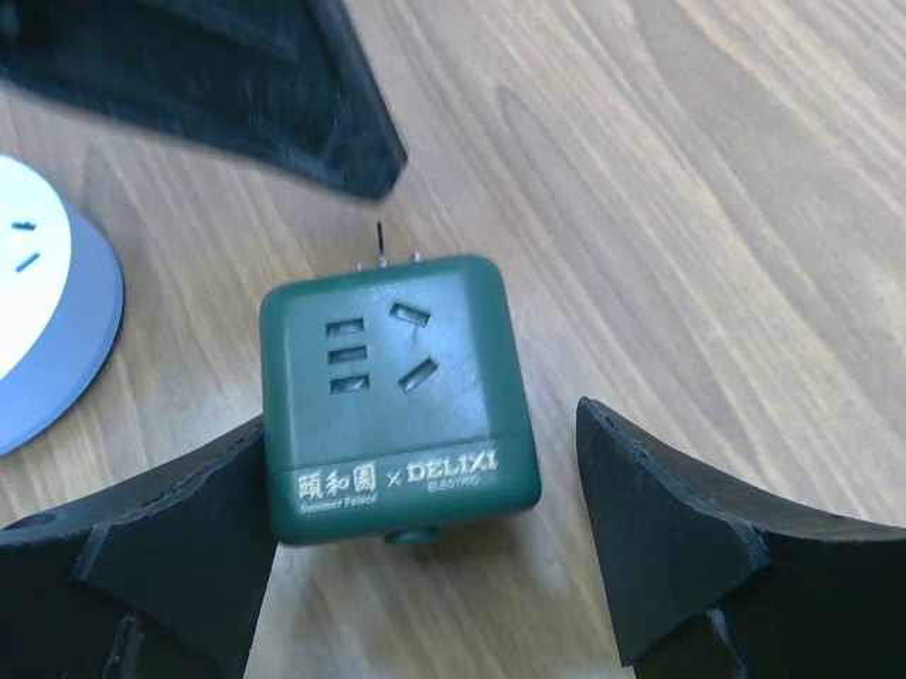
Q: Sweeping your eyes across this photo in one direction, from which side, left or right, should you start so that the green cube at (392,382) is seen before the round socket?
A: Right.
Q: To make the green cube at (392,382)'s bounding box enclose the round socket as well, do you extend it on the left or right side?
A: Left.
